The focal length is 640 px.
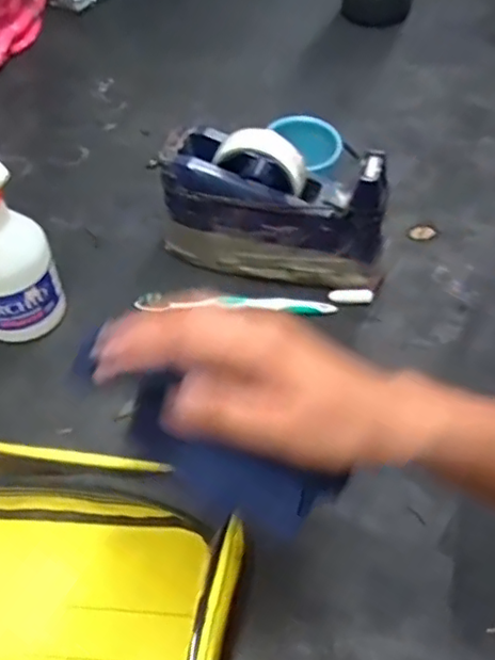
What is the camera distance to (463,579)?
43.8cm

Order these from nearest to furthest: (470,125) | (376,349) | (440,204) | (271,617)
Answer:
(271,617), (376,349), (440,204), (470,125)

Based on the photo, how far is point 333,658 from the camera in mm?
406

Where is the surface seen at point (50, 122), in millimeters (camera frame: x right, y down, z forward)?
(-245, -258, 771)

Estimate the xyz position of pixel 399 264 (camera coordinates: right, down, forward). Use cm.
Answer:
(14.1, -6.1, 61.3)

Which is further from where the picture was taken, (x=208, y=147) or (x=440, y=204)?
(x=440, y=204)

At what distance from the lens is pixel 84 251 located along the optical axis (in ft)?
2.077

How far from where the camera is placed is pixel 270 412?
0.932 ft

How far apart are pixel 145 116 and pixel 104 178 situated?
13.2 centimetres

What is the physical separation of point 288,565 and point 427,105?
57.8 centimetres

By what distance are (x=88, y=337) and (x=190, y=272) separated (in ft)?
0.396

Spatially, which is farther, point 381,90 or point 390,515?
point 381,90

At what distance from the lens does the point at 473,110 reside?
2.585 feet

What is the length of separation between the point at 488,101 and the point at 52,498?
2.243 ft

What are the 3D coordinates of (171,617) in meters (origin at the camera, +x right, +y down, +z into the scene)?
(-0.051, 0.190, 0.414)

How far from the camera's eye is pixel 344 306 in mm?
587

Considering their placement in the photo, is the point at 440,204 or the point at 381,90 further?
the point at 381,90

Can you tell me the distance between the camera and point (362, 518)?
1.513ft

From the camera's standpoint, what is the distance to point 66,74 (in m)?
0.835

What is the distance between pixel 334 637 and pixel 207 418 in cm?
21.4

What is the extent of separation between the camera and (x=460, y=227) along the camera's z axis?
657mm

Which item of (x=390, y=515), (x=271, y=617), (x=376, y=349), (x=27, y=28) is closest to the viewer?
(x=271, y=617)

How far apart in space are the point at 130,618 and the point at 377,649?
0.160 m
